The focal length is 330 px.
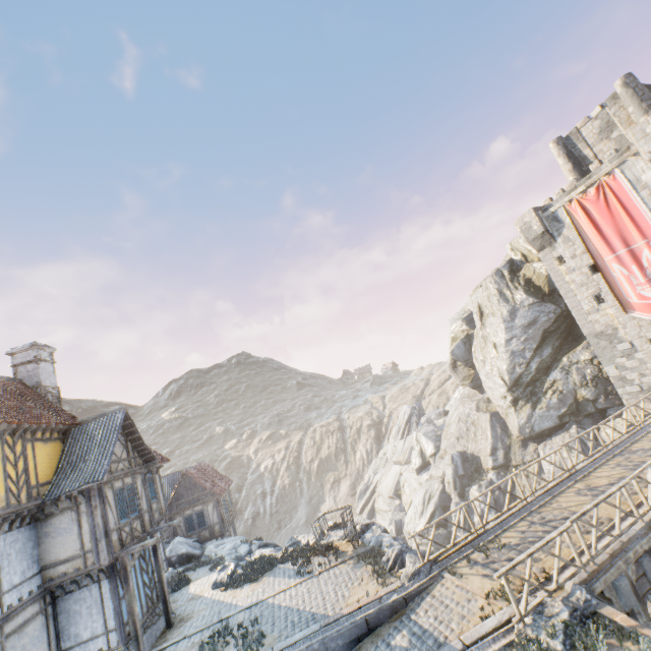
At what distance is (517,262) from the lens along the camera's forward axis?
29219 millimetres

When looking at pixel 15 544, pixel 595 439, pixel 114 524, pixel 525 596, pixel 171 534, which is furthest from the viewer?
pixel 171 534

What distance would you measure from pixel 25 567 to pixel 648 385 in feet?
104

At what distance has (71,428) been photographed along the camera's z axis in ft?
49.7

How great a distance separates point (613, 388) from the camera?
22.6 meters

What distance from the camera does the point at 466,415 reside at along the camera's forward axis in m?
35.7

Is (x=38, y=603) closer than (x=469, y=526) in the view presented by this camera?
Yes

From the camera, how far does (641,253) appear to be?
1847cm

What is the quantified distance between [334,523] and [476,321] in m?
24.0

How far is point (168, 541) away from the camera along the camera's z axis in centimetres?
2508

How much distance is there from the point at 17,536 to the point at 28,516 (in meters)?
0.64

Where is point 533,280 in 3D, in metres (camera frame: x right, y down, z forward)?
(17.18, -3.74, 26.89)

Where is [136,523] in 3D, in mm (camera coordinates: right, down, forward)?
(-8713, 9136, 15031)

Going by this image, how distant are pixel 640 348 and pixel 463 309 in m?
20.1

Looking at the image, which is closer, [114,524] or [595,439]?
[114,524]

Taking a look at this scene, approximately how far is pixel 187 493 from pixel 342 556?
17.6 meters

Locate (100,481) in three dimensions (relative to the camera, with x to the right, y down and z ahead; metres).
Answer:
(-8.92, 6.18, 12.88)

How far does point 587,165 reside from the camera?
79.3ft

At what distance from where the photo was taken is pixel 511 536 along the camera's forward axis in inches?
469

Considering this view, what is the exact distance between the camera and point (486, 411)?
3362 cm

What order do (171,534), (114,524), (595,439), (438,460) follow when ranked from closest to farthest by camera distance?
(114,524) < (595,439) < (171,534) < (438,460)

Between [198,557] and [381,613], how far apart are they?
16914 mm

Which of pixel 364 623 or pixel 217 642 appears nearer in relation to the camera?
pixel 364 623
